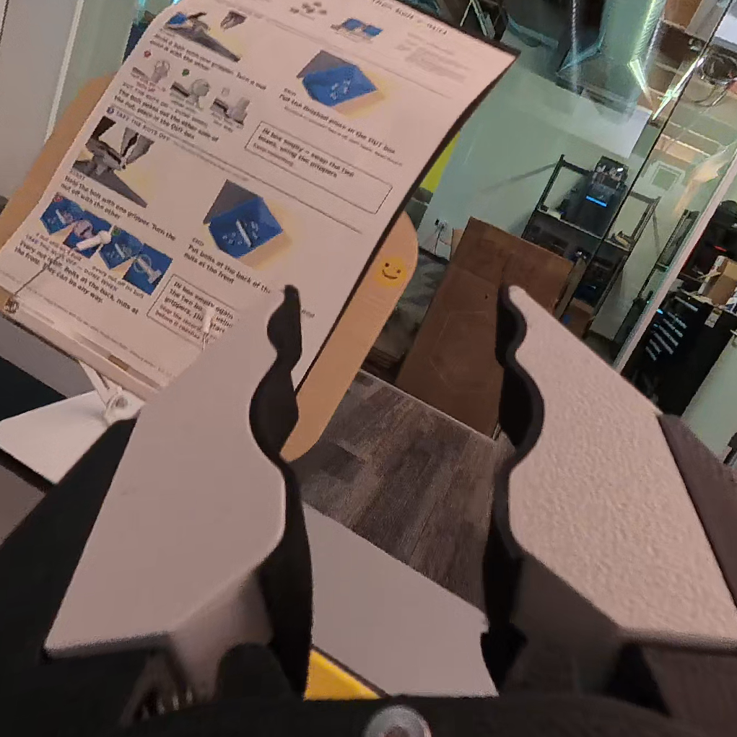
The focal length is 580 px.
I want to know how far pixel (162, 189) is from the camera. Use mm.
Approx. 489 millimeters
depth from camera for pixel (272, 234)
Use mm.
Approx. 466 millimeters
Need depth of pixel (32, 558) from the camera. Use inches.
Approx. 2.9 inches
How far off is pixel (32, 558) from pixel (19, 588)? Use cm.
Approx. 0.4 centimeters
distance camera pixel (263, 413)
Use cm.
Approx. 9.8 centimeters
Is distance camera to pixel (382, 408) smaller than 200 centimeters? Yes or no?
No
